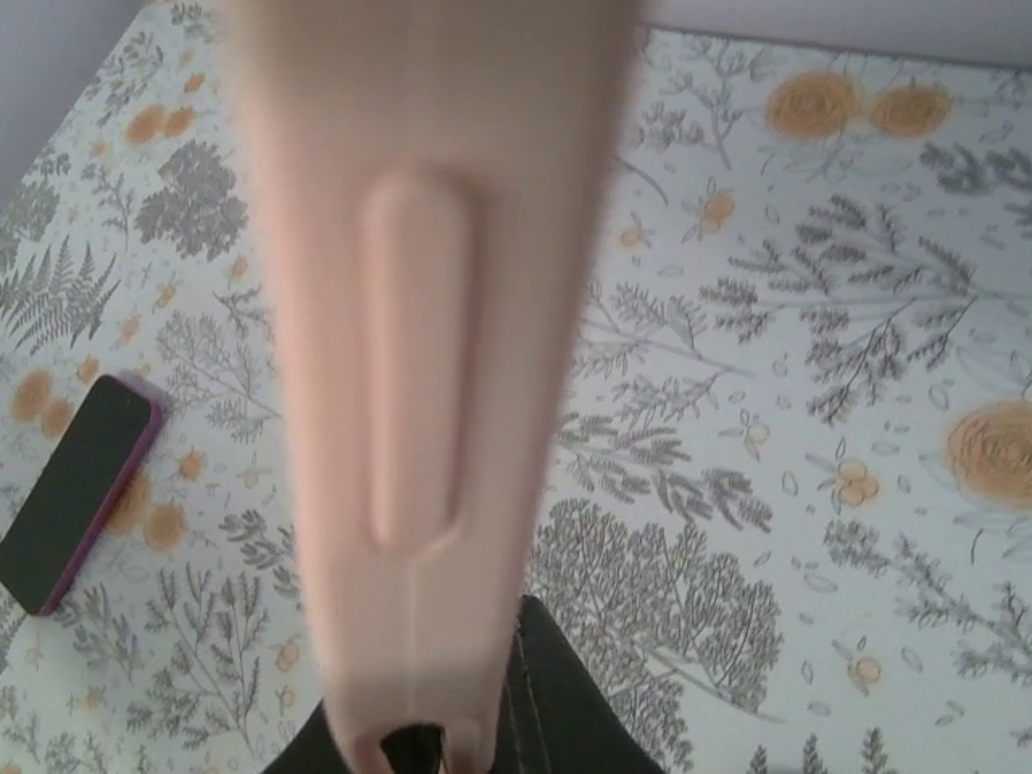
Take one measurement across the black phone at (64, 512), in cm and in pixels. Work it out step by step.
True span ≈ 15.3 cm
Edges: (14, 599), (139, 382)
Span in pixels = √((139 - 14)² + (599 - 382)²) = 250 px
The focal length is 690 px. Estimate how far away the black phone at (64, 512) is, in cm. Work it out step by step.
Distance = focal length · true span / span in pixels = 690 · 15.3 / 250 = 42.2 cm
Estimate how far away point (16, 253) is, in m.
0.58
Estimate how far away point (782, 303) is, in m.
0.30
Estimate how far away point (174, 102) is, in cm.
56.3
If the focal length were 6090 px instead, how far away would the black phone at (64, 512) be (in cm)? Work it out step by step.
Distance = focal length · true span / span in pixels = 6090 · 15.3 / 250 = 372.7 cm
